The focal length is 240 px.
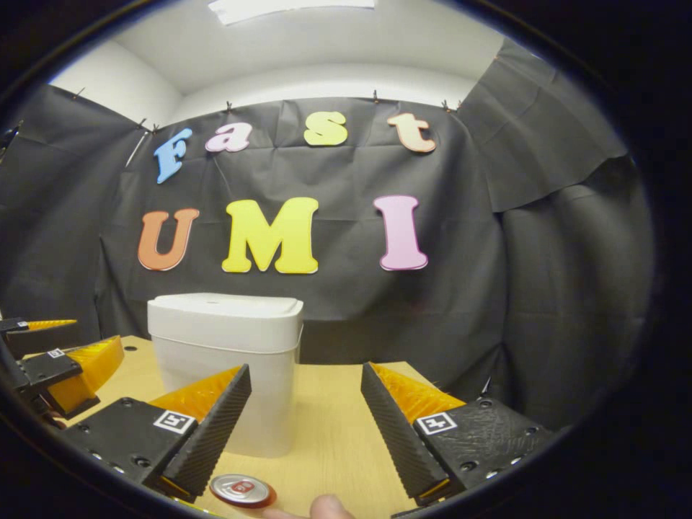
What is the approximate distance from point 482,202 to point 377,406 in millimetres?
935

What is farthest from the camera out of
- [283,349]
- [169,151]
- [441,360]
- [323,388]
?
[169,151]

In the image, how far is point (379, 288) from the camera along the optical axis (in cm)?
76.0

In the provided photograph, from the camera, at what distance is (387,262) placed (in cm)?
76.5

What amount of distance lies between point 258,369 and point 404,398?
0.608ft

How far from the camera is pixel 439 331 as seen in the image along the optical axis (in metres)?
0.748

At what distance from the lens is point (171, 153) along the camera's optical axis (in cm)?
81.3

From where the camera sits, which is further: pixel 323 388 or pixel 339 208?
pixel 339 208

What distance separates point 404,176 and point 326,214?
35.1 centimetres

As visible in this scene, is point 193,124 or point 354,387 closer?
point 354,387

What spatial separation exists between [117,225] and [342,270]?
113.9 centimetres

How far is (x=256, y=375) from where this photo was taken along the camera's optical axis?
0.217 meters

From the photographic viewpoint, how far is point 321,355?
730mm

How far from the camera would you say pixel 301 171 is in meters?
0.840

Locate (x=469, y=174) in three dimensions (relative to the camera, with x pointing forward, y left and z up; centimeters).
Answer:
(79.8, -52.8, 39.6)

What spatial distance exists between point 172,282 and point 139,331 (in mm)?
347

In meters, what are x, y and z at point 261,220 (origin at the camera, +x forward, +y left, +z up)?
(0.790, 0.305, 0.163)

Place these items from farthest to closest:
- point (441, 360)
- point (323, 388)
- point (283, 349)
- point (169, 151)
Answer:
1. point (169, 151)
2. point (441, 360)
3. point (323, 388)
4. point (283, 349)

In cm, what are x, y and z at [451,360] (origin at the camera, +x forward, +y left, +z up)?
(73.1, -41.8, -41.9)

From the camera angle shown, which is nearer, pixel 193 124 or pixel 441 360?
pixel 441 360

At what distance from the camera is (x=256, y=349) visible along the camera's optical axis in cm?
22.1

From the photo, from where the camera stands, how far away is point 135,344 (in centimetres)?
54.5

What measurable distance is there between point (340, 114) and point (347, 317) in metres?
1.011
